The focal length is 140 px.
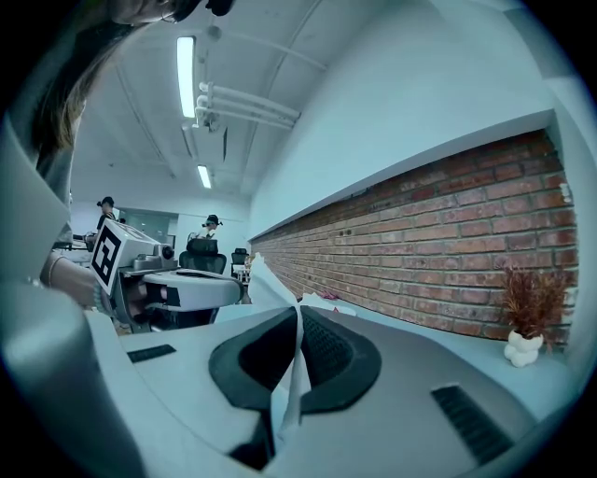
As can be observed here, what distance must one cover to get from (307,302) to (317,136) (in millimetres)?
1287

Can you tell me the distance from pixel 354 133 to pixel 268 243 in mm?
2286

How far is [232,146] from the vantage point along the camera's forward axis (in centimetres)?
250.2

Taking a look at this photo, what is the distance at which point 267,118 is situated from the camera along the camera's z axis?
1.598 meters

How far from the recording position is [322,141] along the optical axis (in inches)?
39.50

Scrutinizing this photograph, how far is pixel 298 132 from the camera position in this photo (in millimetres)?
1480

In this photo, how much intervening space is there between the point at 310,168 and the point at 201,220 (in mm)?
4345

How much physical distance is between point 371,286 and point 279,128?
267.5 cm

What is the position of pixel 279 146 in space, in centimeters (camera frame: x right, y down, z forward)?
(-37.9, -164.6, 226.0)

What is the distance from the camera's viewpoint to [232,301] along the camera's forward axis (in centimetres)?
13.2

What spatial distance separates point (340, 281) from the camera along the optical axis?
2.924 feet

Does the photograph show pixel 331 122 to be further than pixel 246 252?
No

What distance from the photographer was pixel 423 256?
47.4 centimetres

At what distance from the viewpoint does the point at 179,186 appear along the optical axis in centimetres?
376.5

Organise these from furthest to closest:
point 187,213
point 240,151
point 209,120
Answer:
point 187,213 → point 240,151 → point 209,120

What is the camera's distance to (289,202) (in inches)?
58.55

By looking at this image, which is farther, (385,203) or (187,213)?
(187,213)

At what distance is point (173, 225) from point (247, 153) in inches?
143.69

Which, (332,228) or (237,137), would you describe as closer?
(332,228)

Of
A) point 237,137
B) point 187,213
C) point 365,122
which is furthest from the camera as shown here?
point 187,213

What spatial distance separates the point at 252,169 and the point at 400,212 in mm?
3598

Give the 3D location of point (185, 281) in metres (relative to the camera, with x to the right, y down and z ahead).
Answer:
(-0.112, 0.043, 0.111)

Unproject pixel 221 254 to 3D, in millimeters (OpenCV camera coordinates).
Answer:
(-793, 169, 1304)
